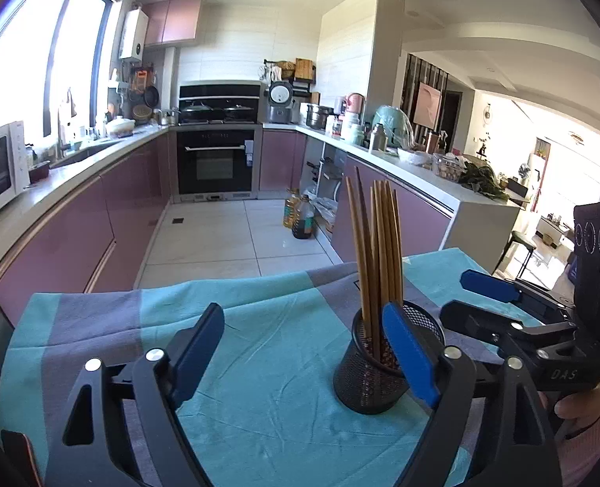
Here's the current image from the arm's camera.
* **dist the surface at (396, 235) to the surface at (430, 245):** 0.7 meters
* **the surface at (396, 235) or the surface at (280, 105) in front:** the surface at (396, 235)
* **the surface at (430, 245) depth estimate:** 0.8 meters
* **distance from camera to the surface at (340, 412):** 0.2 meters
* **the surface at (146, 185) to the surface at (264, 90) dist:** 1.6 meters
* **nearer of the surface at (251, 135) and the surface at (146, 185):** the surface at (146, 185)
